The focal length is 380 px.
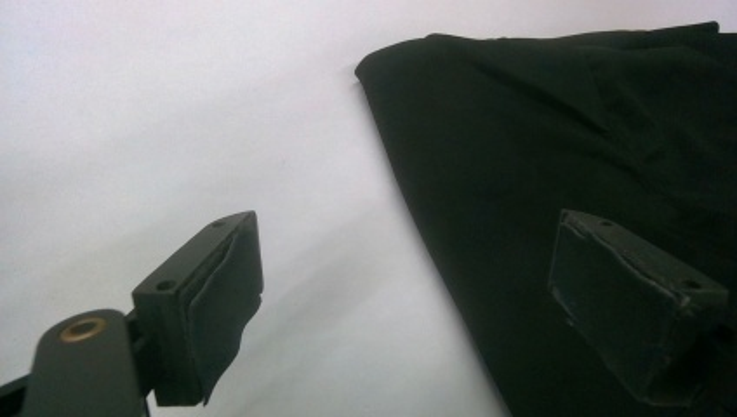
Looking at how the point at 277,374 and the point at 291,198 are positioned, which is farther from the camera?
the point at 291,198

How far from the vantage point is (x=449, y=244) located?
163mm

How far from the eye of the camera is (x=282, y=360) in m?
0.132

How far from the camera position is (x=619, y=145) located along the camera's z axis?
0.205 meters

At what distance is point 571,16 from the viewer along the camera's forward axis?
25.7 centimetres

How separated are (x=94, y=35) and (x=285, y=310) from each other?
15.9 cm

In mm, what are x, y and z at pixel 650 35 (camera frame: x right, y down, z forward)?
(188, -115, 249)

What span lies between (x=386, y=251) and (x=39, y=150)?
0.144 metres

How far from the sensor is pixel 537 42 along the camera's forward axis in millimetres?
224

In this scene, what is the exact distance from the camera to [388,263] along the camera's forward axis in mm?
155

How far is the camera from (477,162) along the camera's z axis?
18.4 cm

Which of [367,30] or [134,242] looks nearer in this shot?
[134,242]

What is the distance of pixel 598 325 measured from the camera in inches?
3.11

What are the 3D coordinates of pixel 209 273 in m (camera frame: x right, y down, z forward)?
(-0.030, 0.012, 0.071)

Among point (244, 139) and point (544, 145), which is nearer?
point (244, 139)

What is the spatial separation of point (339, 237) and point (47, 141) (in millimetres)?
123

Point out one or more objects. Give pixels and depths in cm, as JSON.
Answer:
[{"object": "black cloth", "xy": [564, 131], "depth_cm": 20.1}]

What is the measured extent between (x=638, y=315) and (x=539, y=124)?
0.152 m
